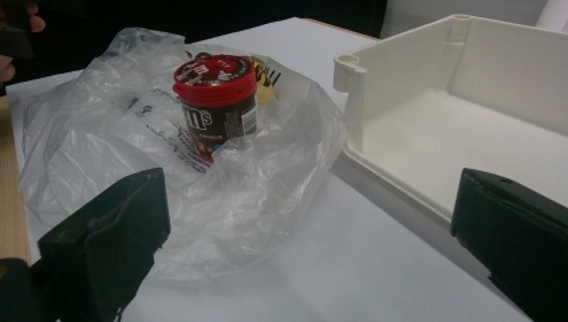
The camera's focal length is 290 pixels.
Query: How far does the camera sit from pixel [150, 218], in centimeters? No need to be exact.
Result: 8 cm
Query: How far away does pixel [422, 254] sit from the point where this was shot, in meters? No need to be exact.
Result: 0.19 m
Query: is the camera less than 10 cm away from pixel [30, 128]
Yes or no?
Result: no
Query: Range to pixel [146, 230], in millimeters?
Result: 74 mm
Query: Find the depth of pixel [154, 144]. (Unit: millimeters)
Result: 271 mm
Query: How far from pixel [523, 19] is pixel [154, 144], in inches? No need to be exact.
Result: 60 in
